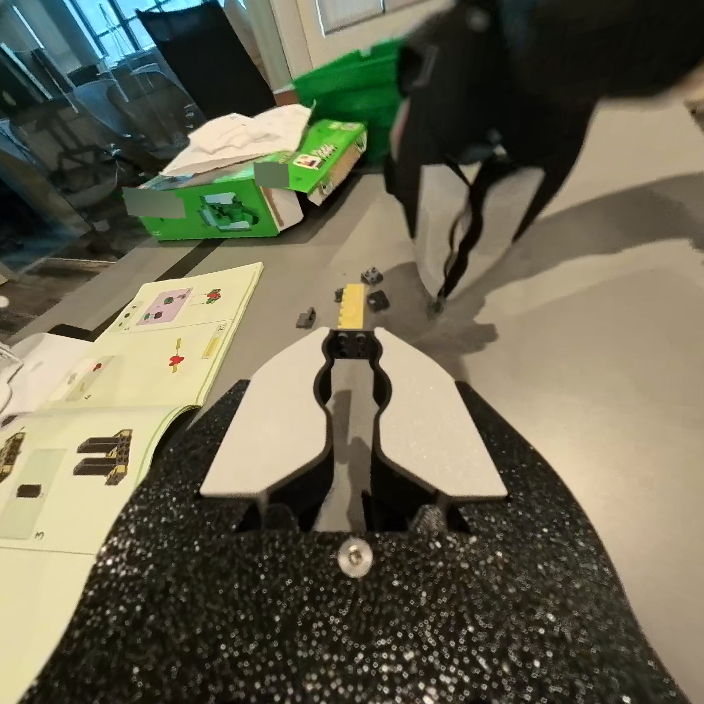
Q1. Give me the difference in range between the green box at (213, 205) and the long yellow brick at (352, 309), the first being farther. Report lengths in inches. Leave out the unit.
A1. 10.3

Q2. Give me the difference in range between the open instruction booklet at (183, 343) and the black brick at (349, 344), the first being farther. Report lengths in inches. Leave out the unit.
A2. 6.6

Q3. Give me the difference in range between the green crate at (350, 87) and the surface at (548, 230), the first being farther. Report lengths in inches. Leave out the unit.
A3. 5.8

